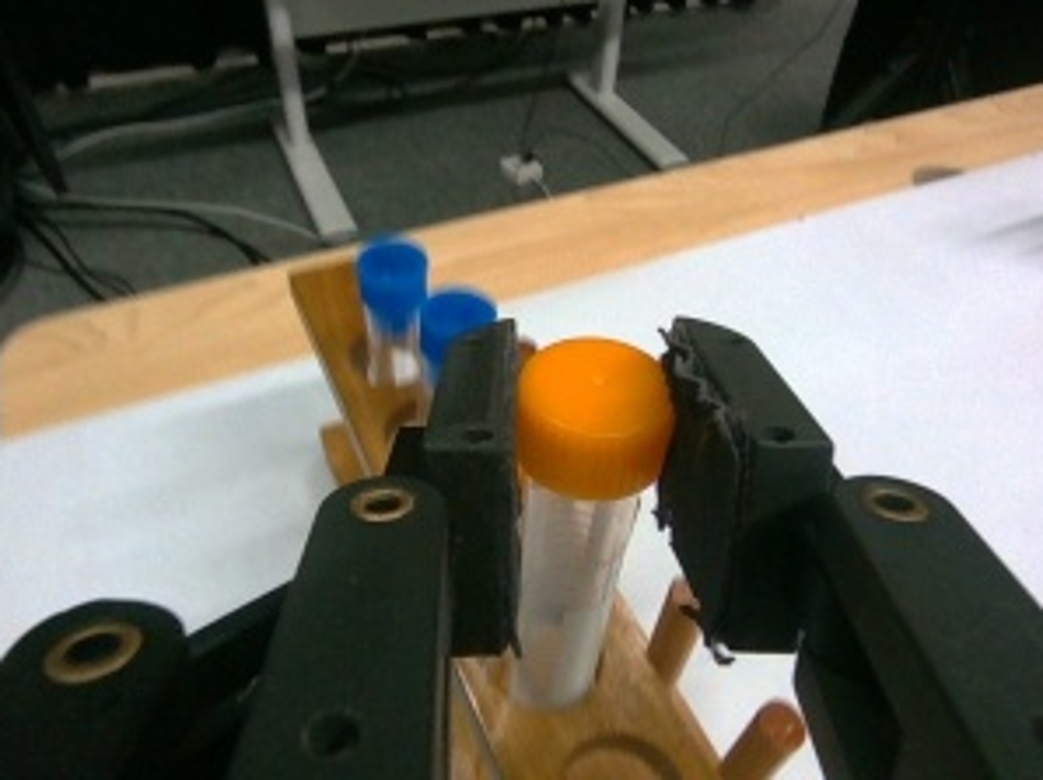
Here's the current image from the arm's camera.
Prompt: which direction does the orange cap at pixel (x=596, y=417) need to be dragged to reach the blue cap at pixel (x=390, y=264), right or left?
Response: left

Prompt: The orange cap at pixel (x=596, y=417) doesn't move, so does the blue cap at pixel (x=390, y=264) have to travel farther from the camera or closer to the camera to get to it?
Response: closer

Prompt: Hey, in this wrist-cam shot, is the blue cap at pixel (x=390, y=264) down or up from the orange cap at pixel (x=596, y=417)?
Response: up

